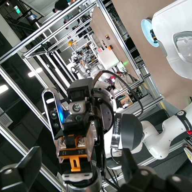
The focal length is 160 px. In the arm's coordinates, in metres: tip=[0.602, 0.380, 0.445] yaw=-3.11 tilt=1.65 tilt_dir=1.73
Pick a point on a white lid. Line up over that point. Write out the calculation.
White lid: pixel (187, 48)
Where the gripper would land: (82, 152)
Offset right in the image ≈ 0.053 m
Offset up in the image ≈ -0.292 m, after correcting for the viewing angle (in raw pixels, the point is above the landing spot)
Image right, in the arm's axes = (cos(yaw), sin(yaw)) = (cos(-3.11), sin(-3.11)) = (-1.000, -0.032)
Image up, in the arm's axes = (-sin(yaw), cos(yaw)) = (0.032, -1.000)
Move = offset right × image right + offset up × image up = 0.053 × (-1.000, -0.032) + (-0.292) × (0.032, -1.000) = (-0.062, 0.290) m
Target = tip + move = (0.602, 0.380) + (-0.062, 0.290) = (0.540, 0.670) m
Length of the move = √((-0.062)² + 0.290²) = 0.297 m
Lined up before the move (within 0.02 m)? 0.297 ≥ 0.02, so no
